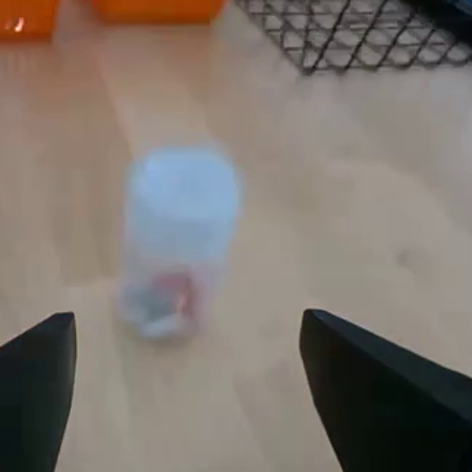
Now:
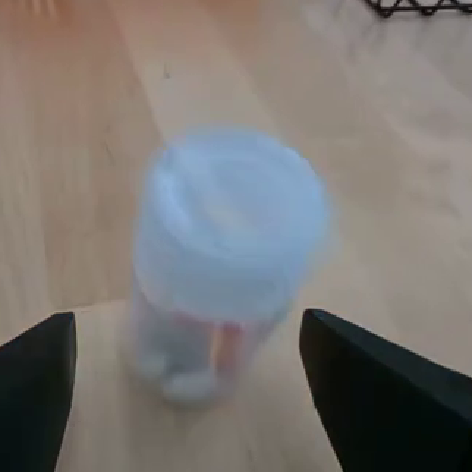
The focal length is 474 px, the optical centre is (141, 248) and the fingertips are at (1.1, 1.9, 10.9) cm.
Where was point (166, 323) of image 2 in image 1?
[147, 283]
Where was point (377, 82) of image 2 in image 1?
[303, 124]
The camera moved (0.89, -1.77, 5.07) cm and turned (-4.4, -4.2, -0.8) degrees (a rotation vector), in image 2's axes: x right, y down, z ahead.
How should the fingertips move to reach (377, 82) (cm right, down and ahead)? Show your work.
In image 1: (303, 124)
Lens distortion: small
Corrected for the turn = (303, 124) rotated by (4.4, 4.2, 0.8) degrees = (349, 83)
Shift in x = 349 - 377 = -28 px
Pixels from centre = 349 - 141 = 208 px
Depth = (focal length · move right - pixels from centre · move ahead) / shift = (474 · 0.89 - 208 · 5.07) / (-28) = (421.86 - 1054.56) / (-28) = -632.7 / (-28) = 22.6 cm
Right of the camera ≈ 11.4 cm
Down from the camera ≈ -8.0 cm
Offset = (right, down, depth) - fingertips = (11.4, -8.0, 22.6) - (1.1, 1.9, 10.9) = (10.3, -9.9, 11.7) cm
Between the fingers? no
